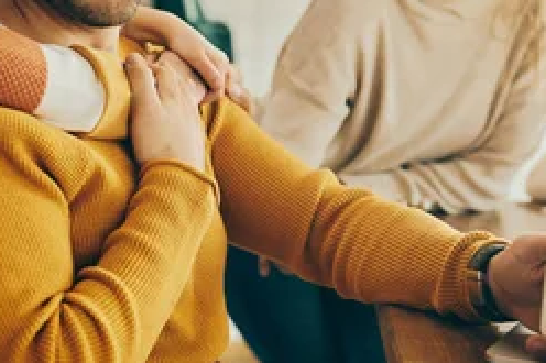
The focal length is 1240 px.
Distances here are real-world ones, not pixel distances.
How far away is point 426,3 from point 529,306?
0.92m

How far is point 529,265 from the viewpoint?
1217 mm

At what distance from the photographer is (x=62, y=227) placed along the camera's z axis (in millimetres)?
1065

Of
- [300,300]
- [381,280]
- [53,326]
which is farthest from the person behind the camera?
[300,300]

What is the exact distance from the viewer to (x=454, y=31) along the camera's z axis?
206 centimetres

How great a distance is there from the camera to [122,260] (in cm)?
106

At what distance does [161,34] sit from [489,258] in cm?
48

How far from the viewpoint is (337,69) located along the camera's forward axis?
1.97 metres

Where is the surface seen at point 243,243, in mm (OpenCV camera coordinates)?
(-35, 72, 1466)

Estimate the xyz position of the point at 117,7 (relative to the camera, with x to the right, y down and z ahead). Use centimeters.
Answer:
(-17, -19, 133)

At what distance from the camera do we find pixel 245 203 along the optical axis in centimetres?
142

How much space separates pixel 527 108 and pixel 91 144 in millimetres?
1095

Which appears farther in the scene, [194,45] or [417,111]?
[417,111]

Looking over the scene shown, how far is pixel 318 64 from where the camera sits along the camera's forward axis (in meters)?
1.98

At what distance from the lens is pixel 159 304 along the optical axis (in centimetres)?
106

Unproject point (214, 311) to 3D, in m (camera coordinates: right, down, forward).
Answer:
(-0.06, 0.13, 1.25)

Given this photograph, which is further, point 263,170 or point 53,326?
point 263,170

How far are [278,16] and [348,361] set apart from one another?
199cm

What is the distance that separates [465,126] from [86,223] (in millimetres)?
1067

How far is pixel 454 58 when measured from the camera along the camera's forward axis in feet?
6.75

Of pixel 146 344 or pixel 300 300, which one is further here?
pixel 300 300

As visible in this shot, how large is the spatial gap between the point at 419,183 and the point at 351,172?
0.40 ft

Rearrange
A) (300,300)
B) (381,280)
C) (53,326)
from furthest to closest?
(300,300)
(381,280)
(53,326)
